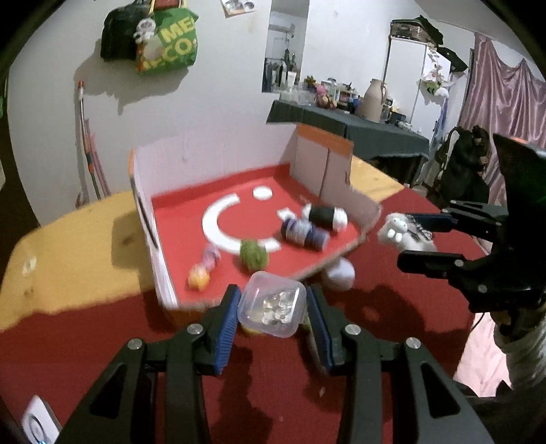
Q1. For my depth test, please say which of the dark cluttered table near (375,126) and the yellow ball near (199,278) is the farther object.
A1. The dark cluttered table.

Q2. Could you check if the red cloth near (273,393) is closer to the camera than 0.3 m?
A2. Yes.

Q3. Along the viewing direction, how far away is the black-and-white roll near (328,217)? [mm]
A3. 280 mm.

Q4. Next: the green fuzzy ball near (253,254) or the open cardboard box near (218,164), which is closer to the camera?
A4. The green fuzzy ball.

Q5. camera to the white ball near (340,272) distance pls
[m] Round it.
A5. 0.23 m.

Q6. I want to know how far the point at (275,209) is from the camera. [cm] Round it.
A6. 32 cm.

